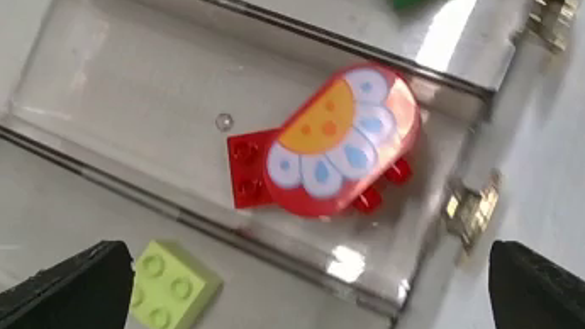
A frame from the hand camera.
Tapping the green brick @ (177, 285) on its right edge sends it which way, toward the centre or away from the centre of the image?
Answer:
away from the centre
Turning the picture 90 degrees anticlockwise into portrait, which half would hold the green brick @ (177, 285), the top or bottom?
Answer:
bottom
